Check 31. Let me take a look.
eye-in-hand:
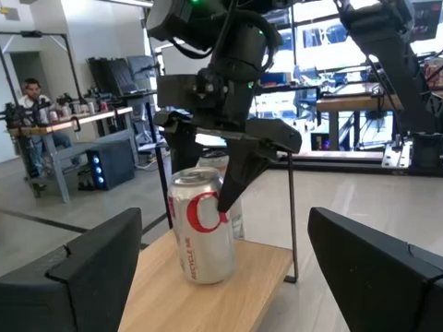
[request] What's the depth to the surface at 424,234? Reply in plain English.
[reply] Maybe 18.4 inches.
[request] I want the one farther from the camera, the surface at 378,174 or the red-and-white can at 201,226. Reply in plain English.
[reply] That's the surface at 378,174.
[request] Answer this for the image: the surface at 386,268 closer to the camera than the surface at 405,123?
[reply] yes
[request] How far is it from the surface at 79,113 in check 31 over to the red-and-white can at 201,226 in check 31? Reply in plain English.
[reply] About 125.1 inches.
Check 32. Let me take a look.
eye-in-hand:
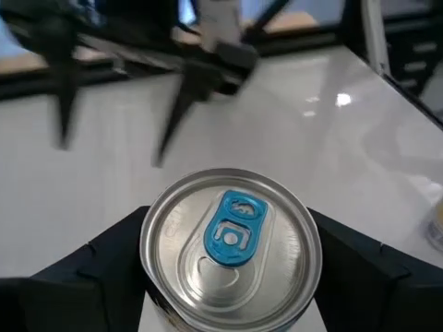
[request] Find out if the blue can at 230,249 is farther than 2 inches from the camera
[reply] yes
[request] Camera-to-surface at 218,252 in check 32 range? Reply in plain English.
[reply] The depth is 3.2 inches.
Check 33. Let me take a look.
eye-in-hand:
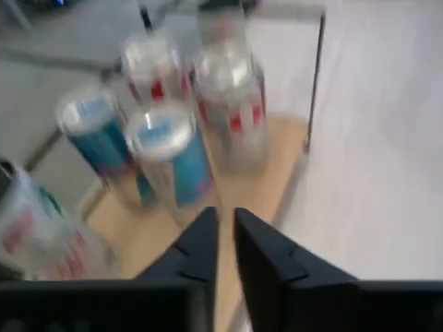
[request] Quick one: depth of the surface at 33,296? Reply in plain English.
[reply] 1.3 inches or so.
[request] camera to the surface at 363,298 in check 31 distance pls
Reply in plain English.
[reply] 3.1 inches.
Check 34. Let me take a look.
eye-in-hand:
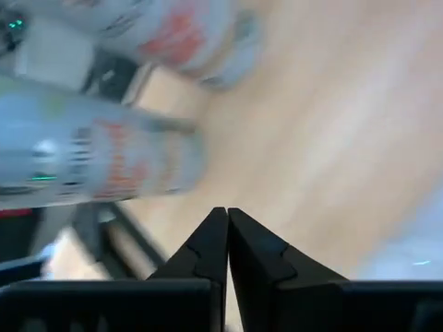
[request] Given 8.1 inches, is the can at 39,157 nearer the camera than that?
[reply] yes
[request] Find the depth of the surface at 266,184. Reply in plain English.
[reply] 7.5 inches from the camera.
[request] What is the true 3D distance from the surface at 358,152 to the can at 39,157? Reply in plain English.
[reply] The distance is about 6.1 inches.
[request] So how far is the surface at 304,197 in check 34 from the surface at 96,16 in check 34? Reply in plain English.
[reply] Close to 5.5 inches.
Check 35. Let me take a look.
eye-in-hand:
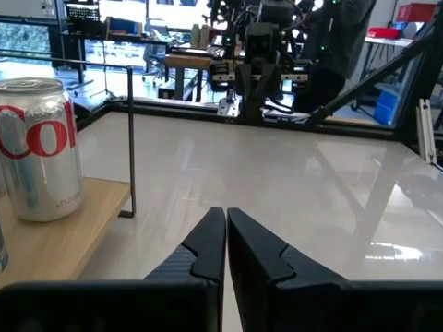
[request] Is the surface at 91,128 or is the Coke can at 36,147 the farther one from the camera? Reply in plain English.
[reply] It's the surface at 91,128.
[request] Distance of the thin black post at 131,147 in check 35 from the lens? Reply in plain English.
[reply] Its depth is about 13.1 inches.
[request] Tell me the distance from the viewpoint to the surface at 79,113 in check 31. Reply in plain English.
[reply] Depth: 119.9 inches.
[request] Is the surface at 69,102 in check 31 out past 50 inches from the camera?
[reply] yes
